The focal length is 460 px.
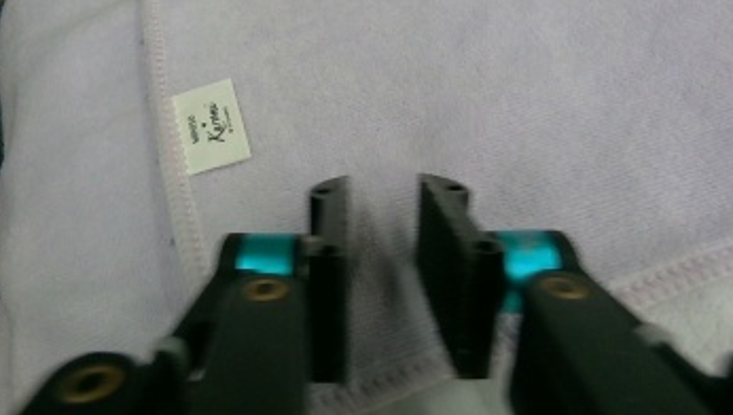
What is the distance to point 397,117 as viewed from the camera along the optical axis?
0.485 feet

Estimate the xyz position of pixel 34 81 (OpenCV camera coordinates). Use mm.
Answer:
(-121, -46, 159)

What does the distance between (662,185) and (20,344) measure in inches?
7.31

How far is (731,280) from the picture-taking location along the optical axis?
0.127 metres

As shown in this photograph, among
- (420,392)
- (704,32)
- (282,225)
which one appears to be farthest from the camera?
(704,32)

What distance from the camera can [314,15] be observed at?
16.4 centimetres

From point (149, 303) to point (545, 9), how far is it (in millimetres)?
154

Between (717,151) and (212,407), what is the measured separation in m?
0.150

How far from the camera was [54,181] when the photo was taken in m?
0.144

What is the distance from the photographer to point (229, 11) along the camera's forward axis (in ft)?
0.550

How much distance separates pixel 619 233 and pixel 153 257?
13.2 centimetres

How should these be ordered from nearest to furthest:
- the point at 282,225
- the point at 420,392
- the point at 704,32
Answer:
the point at 420,392, the point at 282,225, the point at 704,32

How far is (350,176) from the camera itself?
0.133 m

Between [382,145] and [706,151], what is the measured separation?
0.302 feet

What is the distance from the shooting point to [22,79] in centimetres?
16.0

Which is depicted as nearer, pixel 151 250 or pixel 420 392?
pixel 420 392

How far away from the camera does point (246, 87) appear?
0.509 feet

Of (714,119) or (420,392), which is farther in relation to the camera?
(714,119)

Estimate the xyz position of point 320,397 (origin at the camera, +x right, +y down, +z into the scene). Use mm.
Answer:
(-10, 43, 104)

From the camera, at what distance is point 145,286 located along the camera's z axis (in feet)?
0.421

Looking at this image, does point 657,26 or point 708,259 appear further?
point 657,26

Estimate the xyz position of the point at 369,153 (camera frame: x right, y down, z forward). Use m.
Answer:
(0.001, -0.016, 0.136)

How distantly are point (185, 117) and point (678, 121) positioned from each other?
0.503 feet
